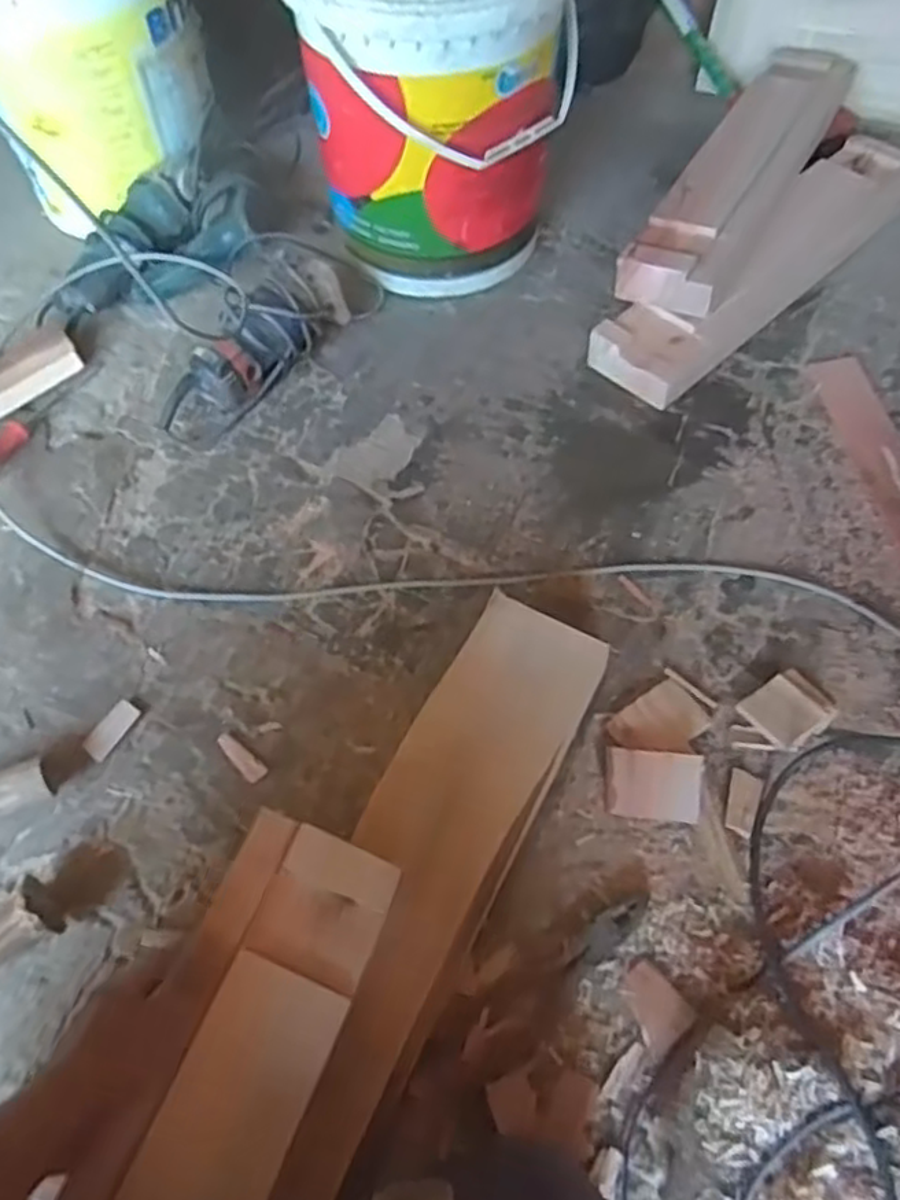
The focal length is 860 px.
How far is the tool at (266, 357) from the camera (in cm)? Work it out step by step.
Opposite edges: (332, 266), (165, 432)
Actual size across the view ≈ 27.4 cm
Apparent size = √((332 - 165)² + (432 - 266)²) = 235 px
Distance = focal length × actual size / apparent size = 860 × 27.4 / 235 = 100.3 cm
